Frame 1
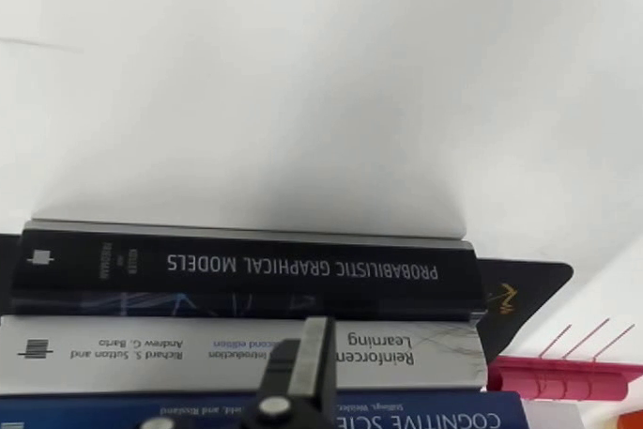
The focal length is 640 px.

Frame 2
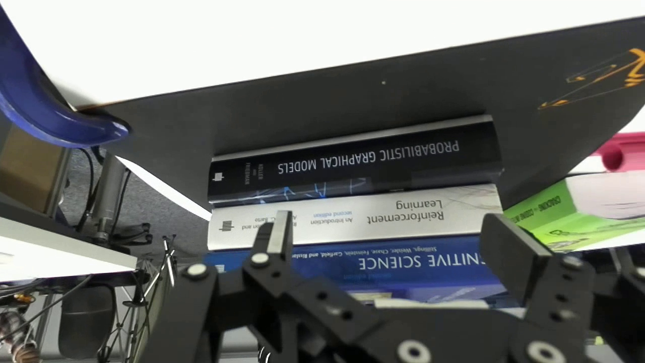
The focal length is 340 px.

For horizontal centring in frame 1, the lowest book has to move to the right.
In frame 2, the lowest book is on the right.
